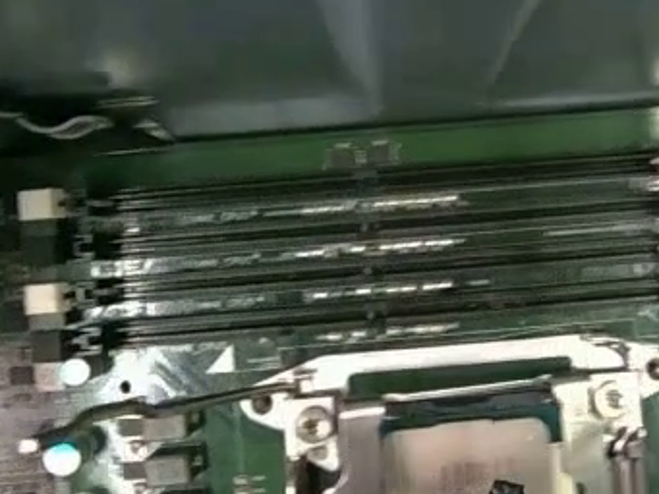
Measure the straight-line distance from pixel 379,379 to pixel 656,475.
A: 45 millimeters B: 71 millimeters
B
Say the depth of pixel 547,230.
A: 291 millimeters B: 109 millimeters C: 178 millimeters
C
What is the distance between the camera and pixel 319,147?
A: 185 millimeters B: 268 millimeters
A
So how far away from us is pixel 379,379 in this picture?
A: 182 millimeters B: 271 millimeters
A
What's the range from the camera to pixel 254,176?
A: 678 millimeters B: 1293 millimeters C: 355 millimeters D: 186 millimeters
D
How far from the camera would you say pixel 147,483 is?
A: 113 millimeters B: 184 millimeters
B
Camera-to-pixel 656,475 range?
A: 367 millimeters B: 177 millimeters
B
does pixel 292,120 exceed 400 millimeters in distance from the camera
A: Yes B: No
B
